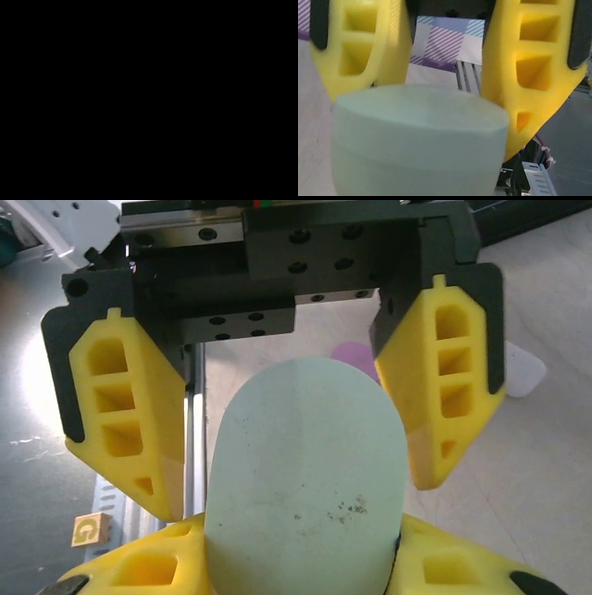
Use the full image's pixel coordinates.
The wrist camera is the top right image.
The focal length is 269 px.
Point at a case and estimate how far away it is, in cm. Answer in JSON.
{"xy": [419, 160], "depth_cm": 4.4}
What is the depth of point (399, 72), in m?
0.101
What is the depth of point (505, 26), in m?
0.077
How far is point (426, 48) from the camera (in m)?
0.709
